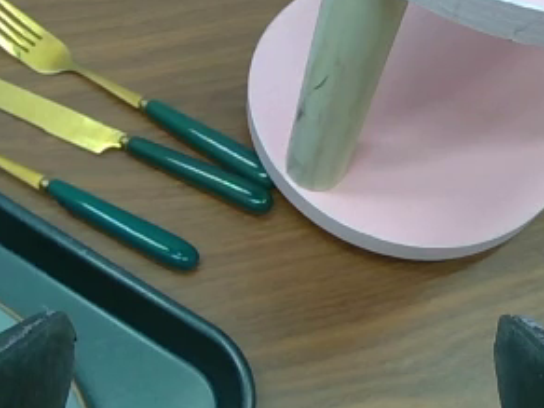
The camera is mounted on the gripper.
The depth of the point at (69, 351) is 14.9 cm.
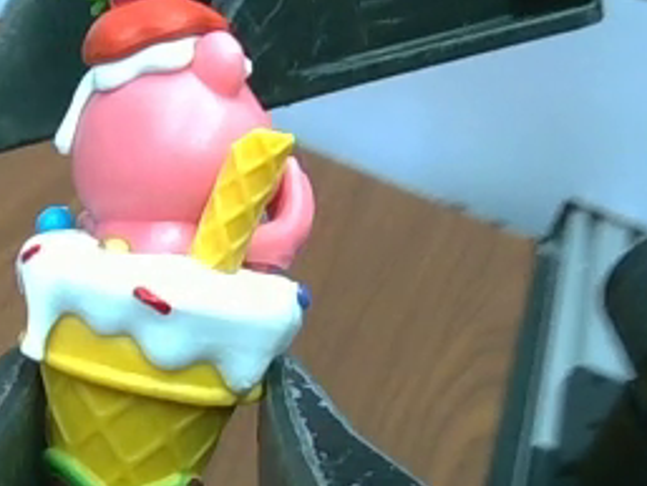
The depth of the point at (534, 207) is 73.1 cm.
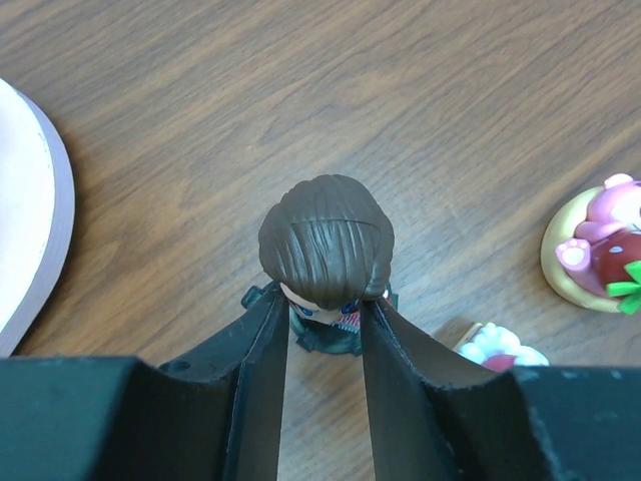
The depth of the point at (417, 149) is 21.4 cm.
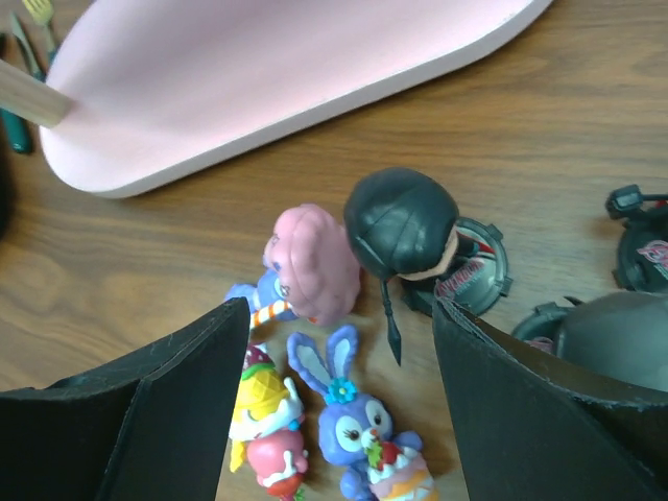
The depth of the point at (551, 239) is 19.8 cm.
